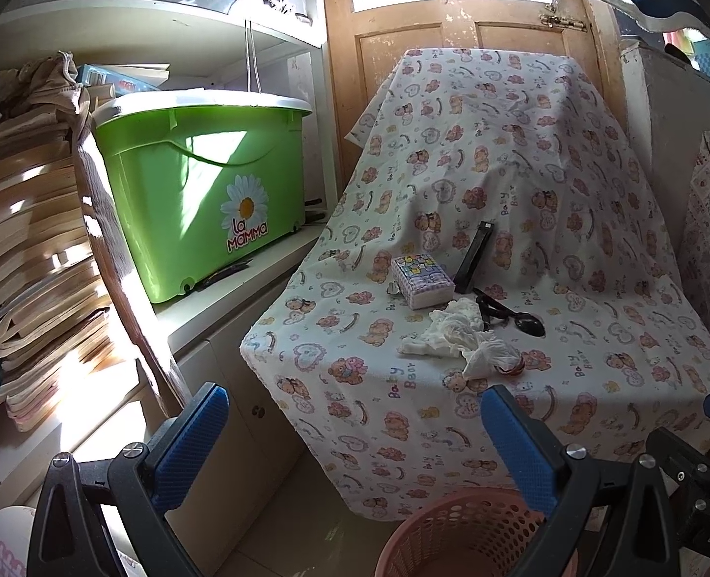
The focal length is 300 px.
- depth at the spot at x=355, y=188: 51.7 centimetres.
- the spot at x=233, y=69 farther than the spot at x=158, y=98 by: 32.0 centimetres.
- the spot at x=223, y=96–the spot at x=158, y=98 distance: 10.3 centimetres.
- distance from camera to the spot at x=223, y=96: 32.6 centimetres.
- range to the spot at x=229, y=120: 36.3 centimetres.
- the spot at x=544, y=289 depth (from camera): 32.9 centimetres.
